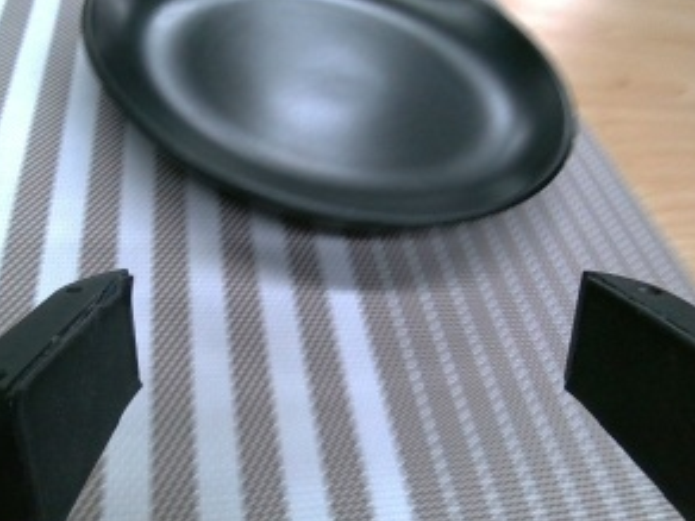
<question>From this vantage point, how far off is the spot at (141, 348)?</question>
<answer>about 14.7 centimetres</answer>
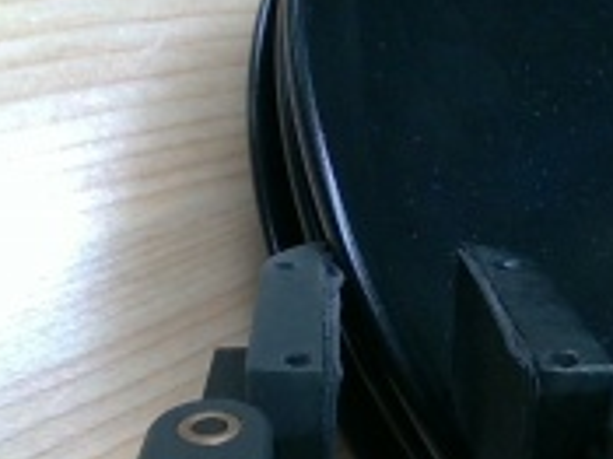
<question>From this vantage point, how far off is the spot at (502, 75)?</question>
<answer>about 18.3 centimetres</answer>
